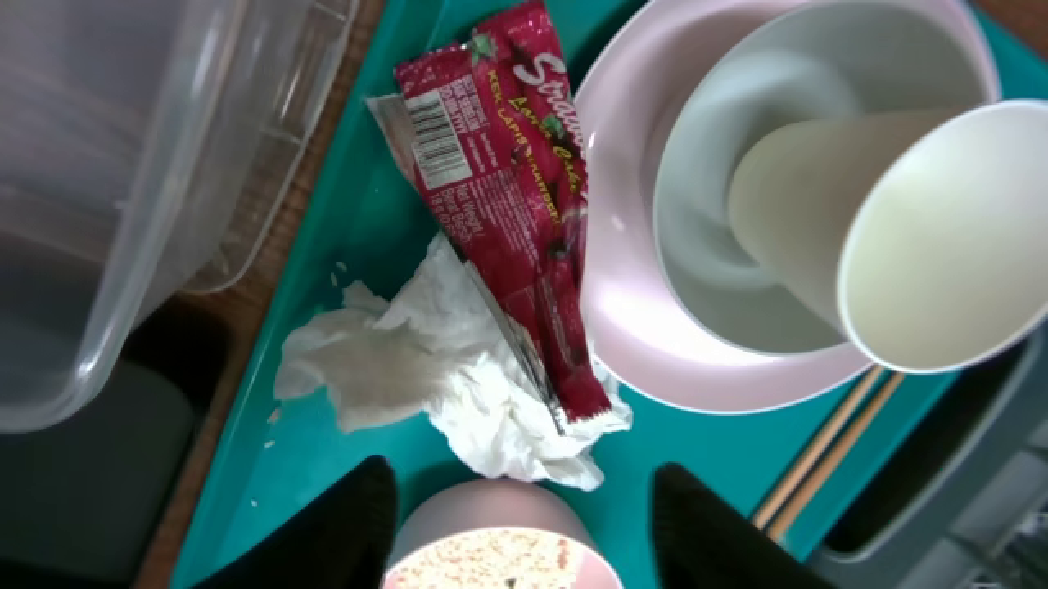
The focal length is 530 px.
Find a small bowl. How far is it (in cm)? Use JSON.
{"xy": [485, 512], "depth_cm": 22.9}
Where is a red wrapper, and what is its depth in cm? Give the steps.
Location: (500, 166)
Opposite edges: (446, 230), (585, 204)
Size in pixels = √((585 − 446)² + (230 − 204)²) = 141 px
Actual size ≈ 4.8 cm
Depth = focal length × actual size / size in pixels = 530 × 4.8 / 141 = 18.0 cm
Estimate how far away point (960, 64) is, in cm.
17.2
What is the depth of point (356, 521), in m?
0.074
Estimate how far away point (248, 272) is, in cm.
21.7
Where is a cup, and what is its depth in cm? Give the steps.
Location: (889, 203)
Opposite edges: (883, 115), (908, 371)
Size in pixels = √((908 − 883)² + (371 − 115)²) = 257 px
Actual size ≈ 7.5 cm
Depth = focal length × actual size / size in pixels = 530 × 7.5 / 257 = 15.5 cm
